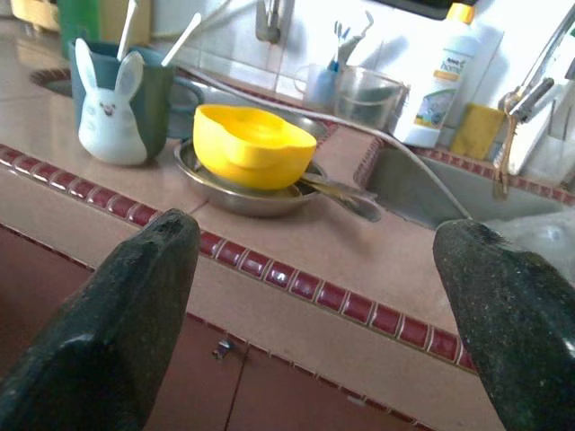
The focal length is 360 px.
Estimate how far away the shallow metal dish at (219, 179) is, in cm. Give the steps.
Actual size ~ 10.4 cm
Edges: (177, 163), (295, 208)
Size in pixels = sqrt((295 - 177)**2 + (208 - 163)**2) = 126 px
Distance = focal length * actual size / size in pixels = 360 * 10.4 / 126 = 29.7 cm
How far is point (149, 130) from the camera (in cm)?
31.6
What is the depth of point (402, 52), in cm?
68.0
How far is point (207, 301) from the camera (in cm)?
27.8
